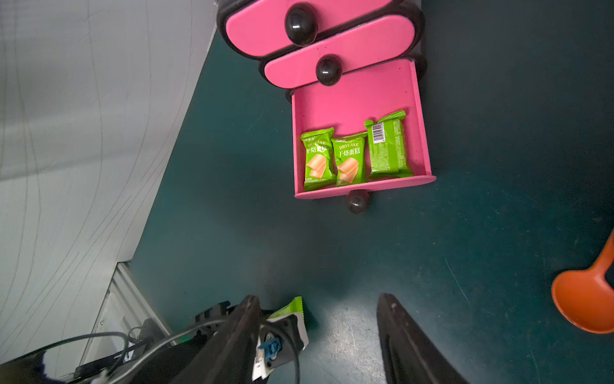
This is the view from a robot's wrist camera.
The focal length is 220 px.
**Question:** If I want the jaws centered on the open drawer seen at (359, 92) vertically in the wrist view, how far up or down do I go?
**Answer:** Up by 6.5 cm

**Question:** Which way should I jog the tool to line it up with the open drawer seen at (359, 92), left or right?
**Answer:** Right

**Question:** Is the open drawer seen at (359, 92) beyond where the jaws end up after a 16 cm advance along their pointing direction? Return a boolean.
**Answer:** True

